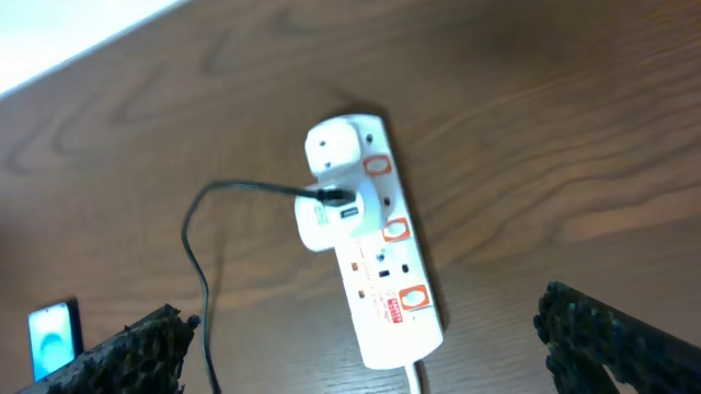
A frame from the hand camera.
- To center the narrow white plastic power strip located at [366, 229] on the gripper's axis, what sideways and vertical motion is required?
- It's 1.3 centimeters to the right and 5.9 centimeters down in the gripper's frame.
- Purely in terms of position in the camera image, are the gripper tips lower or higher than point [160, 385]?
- The gripper tips are higher in the camera image.
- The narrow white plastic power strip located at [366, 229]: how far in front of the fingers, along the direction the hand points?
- 15.3 centimeters along the approach axis.
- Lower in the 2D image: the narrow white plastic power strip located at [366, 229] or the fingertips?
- In the 2D image, the fingertips appear lower than the narrow white plastic power strip located at [366, 229].
